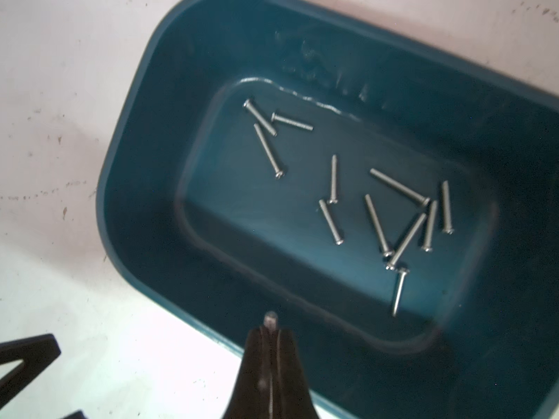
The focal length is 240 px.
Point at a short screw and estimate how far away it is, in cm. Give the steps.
Location: (276, 117)
Edge pixels: (271, 116), (312, 126)
Size in the image = √((312 - 271)² + (126 - 116)²) = 42 px
True size ≈ 3.3 cm
Depth = focal length · true size / size in the image = 240 · 3.3 / 42 = 18.9 cm
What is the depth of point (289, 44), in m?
0.136
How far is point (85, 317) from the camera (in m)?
0.212
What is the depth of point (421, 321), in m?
0.168
